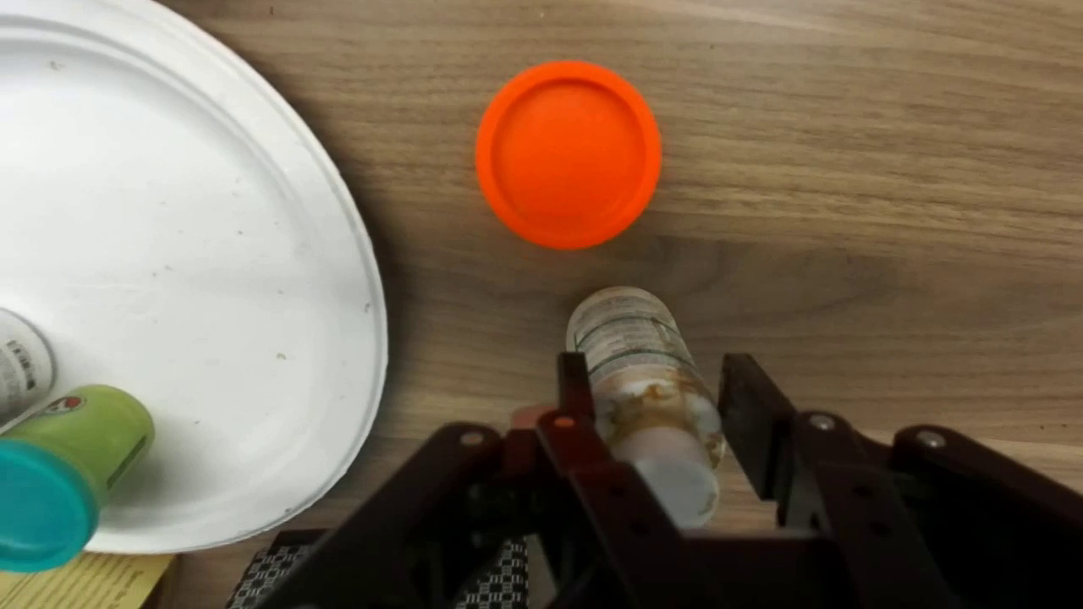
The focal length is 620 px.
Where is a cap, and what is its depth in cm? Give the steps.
Location: (663, 451)
Opposite edges: (640, 430), (713, 512)
Apparent span = √((713 - 640)² + (512 - 430)²) = 110 px
Actual span ≈ 2.7 cm
Distance from the camera = focal length · actual span / apparent span = 620 · 2.7 / 110 = 15.2 cm
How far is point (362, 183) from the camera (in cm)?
22.5
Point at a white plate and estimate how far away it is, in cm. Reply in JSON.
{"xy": [189, 276], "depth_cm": 23.3}
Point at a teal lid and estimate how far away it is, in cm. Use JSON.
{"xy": [46, 497], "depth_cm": 20.4}
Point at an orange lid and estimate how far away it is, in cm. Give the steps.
Location: (569, 140)
Opposite edges: (568, 62), (568, 248)
Apparent span = 248 - 62 = 186 px
Actual span ≈ 4.9 cm
Distance from the camera = focal length · actual span / apparent span = 620 · 4.9 / 186 = 16.3 cm
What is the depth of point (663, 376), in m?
0.162
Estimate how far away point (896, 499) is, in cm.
9.5
